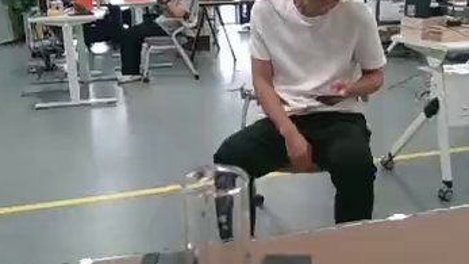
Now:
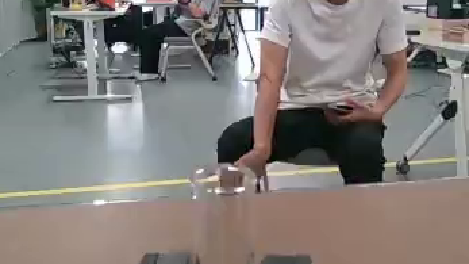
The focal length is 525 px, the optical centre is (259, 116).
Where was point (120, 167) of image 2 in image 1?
[109, 174]
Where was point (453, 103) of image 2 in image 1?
[434, 101]
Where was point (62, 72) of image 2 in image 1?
[43, 77]
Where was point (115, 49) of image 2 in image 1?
[95, 49]
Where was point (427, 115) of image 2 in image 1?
[410, 109]
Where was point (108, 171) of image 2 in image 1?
[97, 179]
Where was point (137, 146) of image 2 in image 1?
[124, 152]
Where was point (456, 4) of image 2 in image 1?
[433, 3]
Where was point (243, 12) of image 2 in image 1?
[223, 8]
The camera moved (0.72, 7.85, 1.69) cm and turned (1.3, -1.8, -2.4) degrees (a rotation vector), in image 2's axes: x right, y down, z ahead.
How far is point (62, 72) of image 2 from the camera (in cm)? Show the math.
Match in image 1: (43, 77)
Lens distortion: small
Corrected for the turn = (43, 77) rotated by (-1.3, 1.8, 2.4) degrees = (64, 81)
Disparity in y = 81 - 72 = 9 px, too small to triangulate
Depth ≈ 552.4 cm
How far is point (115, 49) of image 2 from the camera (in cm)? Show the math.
Match in image 1: (95, 49)
Lens distortion: small
Corrected for the turn = (95, 49) rotated by (-1.3, 1.8, 2.4) degrees = (116, 55)
Disparity in y = 55 - 49 = 6 px, too small to triangulate
Depth ≈ 662.7 cm
